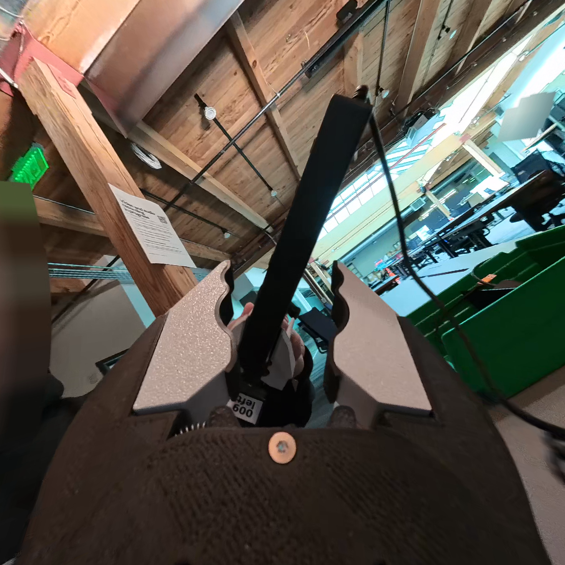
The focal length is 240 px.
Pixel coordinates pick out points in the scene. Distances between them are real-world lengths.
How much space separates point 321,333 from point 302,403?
108.2cm

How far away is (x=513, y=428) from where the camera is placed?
24.8 cm

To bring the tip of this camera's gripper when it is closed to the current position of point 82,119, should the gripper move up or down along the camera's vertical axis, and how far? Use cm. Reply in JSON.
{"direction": "up", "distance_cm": 83.7}

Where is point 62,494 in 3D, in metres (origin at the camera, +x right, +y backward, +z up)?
(-0.043, -0.046, -0.041)

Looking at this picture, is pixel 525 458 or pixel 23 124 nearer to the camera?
pixel 525 458

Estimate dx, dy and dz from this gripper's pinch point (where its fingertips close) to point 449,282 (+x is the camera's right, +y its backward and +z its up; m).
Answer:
(0.619, -0.727, -0.013)

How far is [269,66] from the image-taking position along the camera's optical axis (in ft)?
8.71

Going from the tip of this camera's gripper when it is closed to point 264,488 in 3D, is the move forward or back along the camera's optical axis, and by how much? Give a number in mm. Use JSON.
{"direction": "back", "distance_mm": 109}

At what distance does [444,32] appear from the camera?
3974 millimetres

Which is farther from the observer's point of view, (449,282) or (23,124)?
(23,124)

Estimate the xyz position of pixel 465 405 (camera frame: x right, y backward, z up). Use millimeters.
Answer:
(47, -62, -32)

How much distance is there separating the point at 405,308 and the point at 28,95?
2.16 m

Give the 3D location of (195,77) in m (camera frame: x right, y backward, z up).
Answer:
(-0.847, -2.309, 1.996)

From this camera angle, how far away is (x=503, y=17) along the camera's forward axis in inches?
178.96

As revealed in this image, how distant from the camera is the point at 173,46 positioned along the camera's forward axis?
1258 millimetres

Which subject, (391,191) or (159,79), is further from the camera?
(159,79)

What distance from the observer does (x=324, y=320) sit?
1.66 meters

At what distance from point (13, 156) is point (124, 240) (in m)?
1.38

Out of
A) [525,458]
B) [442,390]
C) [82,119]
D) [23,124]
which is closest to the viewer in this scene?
[442,390]

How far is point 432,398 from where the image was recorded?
0.207ft

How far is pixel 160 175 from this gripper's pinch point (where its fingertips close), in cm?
351.1

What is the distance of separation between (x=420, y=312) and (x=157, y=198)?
3601 millimetres

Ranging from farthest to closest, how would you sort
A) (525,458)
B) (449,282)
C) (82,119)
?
(82,119) → (449,282) → (525,458)

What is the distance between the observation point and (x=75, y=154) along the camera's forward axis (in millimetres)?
1140

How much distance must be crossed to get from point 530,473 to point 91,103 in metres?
2.61

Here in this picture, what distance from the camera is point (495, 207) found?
8.672 feet

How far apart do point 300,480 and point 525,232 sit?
523.0 centimetres
